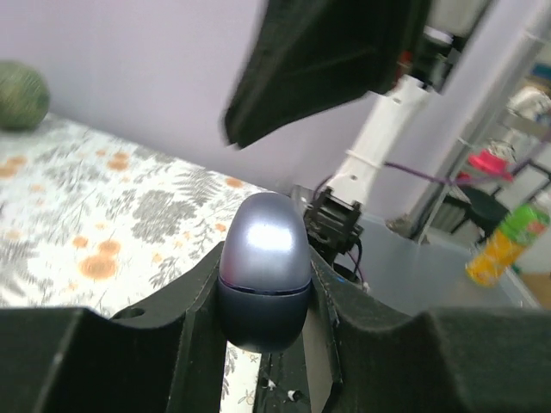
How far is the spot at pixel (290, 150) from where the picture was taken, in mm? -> It's about 769mm away.
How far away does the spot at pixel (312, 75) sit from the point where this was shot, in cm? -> Estimated at 16.1cm.
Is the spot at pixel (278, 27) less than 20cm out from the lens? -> Yes
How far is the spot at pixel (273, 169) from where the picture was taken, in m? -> Maybe 0.798m.
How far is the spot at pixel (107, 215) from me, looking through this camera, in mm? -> Estimated at 531mm.
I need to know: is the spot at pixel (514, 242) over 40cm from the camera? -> Yes
